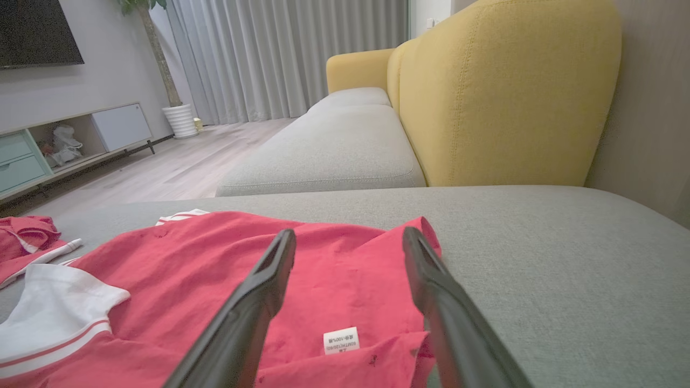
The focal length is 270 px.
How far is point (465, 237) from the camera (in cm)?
31.4
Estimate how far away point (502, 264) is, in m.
0.271
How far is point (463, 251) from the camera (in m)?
0.293
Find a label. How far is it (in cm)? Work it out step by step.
Pixel: (341, 340)
Endpoints: (323, 344), (358, 337)
Size in the image = sqrt((358 - 323)^2 + (344 - 337)^2) = 36 px
Actual size ≈ 2.7 cm
Depth = focal length * actual size / size in the image = 270 * 2.7 / 36 = 20.2 cm
